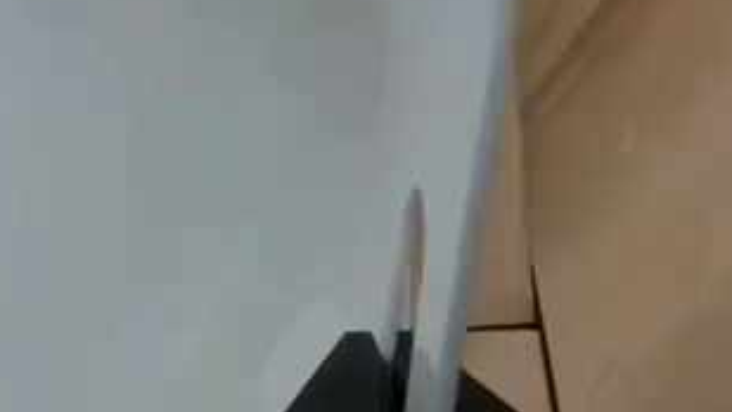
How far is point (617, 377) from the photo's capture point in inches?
11.30

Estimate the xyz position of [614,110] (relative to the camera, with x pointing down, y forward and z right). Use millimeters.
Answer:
(-30, 253, 79)

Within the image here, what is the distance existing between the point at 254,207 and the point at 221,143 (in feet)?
0.048

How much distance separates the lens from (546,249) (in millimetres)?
271

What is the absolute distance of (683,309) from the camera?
0.275 metres

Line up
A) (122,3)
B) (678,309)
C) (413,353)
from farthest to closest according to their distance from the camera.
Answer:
(678,309) > (122,3) > (413,353)

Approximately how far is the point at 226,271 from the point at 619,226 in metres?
0.157

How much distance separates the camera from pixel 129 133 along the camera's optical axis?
157 mm

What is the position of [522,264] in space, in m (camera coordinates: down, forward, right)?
(0.021, 0.273, 0.054)

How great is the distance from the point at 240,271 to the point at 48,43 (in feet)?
0.197

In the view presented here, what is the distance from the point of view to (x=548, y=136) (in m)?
0.257

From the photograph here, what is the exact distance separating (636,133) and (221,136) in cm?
15.3

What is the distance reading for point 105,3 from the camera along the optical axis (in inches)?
5.88

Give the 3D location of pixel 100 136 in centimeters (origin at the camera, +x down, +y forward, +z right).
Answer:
(-1.4, 15.7, -5.5)

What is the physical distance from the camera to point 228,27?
14.9cm

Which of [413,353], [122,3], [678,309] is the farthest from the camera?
[678,309]

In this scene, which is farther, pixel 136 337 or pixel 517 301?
pixel 517 301

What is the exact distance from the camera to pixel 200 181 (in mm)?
158

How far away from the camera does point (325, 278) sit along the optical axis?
0.517 ft

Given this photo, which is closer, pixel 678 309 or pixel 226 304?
pixel 226 304

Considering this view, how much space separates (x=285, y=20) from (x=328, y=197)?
36mm

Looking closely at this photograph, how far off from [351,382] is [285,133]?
0.255ft
